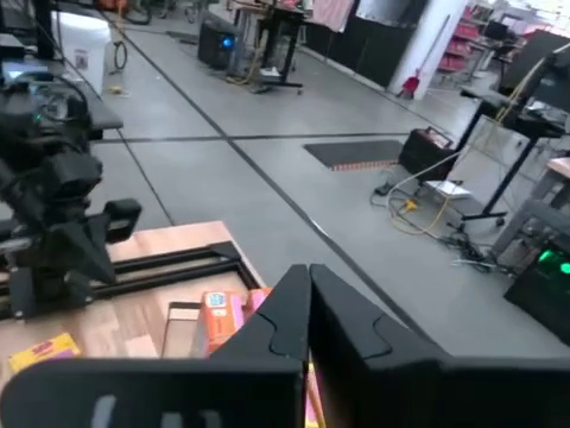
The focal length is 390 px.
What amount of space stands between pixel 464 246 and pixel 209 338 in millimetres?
2946

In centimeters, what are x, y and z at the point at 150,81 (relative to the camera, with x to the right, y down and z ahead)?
(-154.3, -151.4, 433.2)

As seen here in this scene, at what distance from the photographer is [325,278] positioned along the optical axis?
9.5 cm

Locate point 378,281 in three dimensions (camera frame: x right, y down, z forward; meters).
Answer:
(0.575, 0.416, 2.402)

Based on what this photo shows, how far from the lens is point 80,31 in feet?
10.915

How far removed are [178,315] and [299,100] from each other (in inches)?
192.19

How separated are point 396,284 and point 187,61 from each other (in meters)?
4.398

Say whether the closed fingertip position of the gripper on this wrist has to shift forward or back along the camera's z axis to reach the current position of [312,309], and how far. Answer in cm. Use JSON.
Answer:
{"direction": "back", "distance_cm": 2.0}

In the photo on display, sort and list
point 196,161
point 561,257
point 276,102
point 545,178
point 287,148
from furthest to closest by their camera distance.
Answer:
1. point 276,102
2. point 287,148
3. point 196,161
4. point 545,178
5. point 561,257

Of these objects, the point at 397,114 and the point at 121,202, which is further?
the point at 397,114

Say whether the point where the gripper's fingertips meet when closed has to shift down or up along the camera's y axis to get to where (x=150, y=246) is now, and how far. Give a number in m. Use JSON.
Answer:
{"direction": "down", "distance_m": 0.054}

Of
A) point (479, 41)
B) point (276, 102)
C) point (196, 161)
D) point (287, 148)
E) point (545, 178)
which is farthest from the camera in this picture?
point (479, 41)

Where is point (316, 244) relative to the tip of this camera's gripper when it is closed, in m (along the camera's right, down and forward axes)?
(0.200, 0.182, 2.455)

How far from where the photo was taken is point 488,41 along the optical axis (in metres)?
5.801

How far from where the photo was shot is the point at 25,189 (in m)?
0.411

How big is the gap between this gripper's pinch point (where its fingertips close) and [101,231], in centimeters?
38.8

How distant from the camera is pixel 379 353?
0.199 feet

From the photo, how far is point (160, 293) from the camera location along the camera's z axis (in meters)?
0.755

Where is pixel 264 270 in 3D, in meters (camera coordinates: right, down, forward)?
(-0.121, 0.326, 2.220)

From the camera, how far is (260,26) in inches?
200.55

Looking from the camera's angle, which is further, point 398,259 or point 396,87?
point 396,87

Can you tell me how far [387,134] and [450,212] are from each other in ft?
5.805

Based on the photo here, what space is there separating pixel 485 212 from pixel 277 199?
1733mm

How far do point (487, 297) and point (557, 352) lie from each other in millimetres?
460

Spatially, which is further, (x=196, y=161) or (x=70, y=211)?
(x=196, y=161)

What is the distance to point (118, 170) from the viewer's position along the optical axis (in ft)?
8.890

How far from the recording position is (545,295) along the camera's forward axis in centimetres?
240.7
